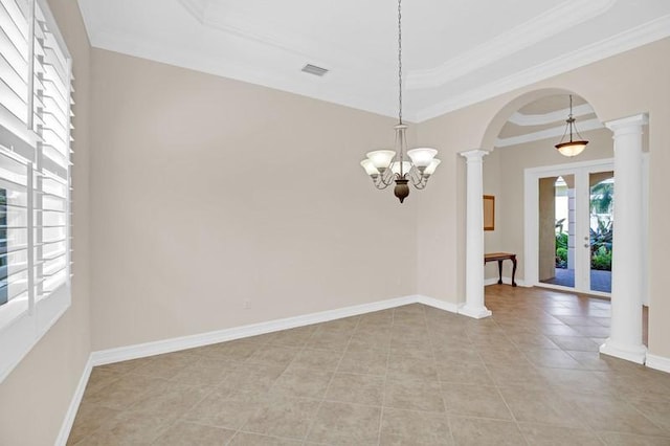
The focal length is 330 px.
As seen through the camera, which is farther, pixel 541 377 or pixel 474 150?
pixel 474 150

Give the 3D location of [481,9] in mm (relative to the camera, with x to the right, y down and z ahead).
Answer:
(1345, -1962, 3080)

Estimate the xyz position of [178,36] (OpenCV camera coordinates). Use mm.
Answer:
(-1506, -1798, 3217)

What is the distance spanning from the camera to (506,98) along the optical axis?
13.8ft

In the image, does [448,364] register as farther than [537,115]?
No

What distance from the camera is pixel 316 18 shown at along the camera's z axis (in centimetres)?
319

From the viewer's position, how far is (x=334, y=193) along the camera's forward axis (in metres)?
4.61

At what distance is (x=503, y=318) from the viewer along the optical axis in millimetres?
4590

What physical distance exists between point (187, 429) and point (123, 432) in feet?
1.33

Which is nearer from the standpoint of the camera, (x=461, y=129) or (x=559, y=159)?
(x=461, y=129)

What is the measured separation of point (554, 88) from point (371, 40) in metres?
2.15

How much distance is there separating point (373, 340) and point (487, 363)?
1.19 metres

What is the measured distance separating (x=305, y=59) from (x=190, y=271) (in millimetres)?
2639

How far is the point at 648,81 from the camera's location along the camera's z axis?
122 inches

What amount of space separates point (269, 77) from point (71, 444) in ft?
12.4

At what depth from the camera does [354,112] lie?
15.8ft

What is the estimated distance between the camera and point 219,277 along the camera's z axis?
3713mm

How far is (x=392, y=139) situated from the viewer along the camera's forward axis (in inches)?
205

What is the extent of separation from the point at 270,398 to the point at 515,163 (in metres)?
6.66

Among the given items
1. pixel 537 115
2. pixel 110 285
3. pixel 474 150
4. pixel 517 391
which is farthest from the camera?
pixel 537 115

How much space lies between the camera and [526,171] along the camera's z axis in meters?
6.80

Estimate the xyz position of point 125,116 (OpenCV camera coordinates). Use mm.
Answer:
(-2022, -1024, 3221)

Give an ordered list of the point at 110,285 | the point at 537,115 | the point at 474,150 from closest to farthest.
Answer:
the point at 110,285 < the point at 474,150 < the point at 537,115
